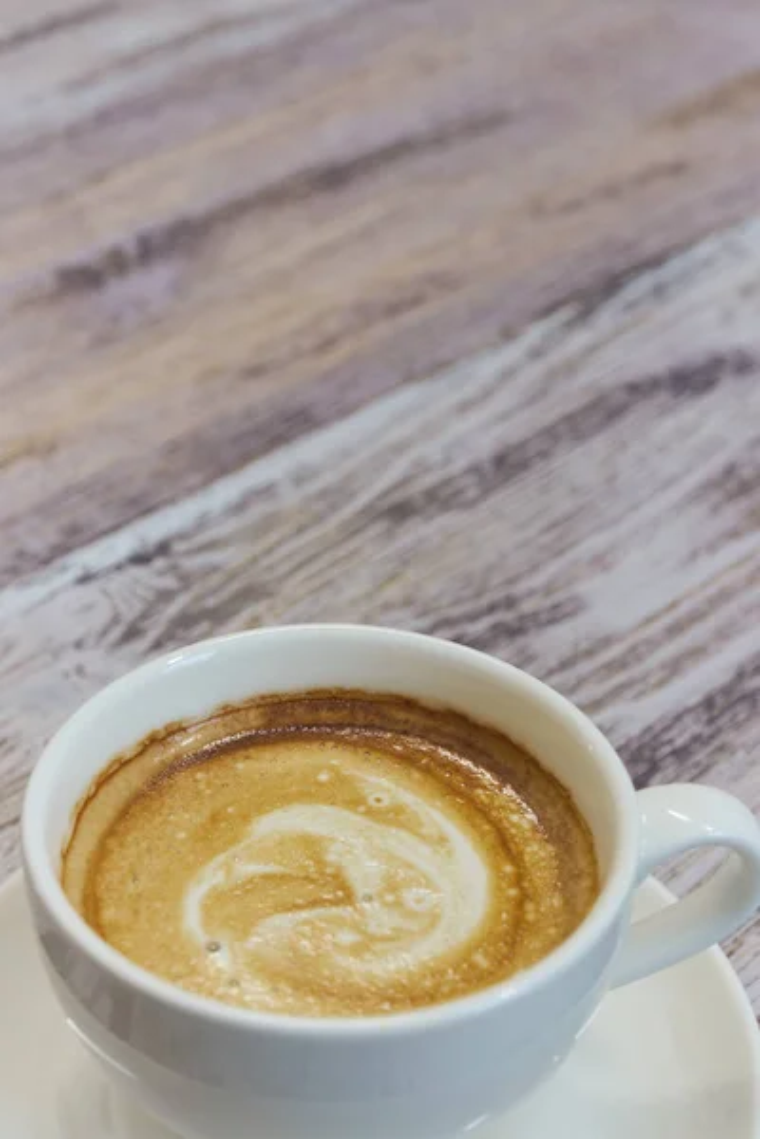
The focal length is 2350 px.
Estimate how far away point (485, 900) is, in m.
0.370
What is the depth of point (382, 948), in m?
0.357
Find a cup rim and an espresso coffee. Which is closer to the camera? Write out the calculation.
Cup rim: at (289, 1022), depth ≈ 32.5 cm
Espresso coffee: at (329, 857), depth ≈ 37.1 cm
Compare the depths: 32.5 < 37.1
Closer to the camera: cup rim
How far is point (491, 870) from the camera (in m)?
0.378
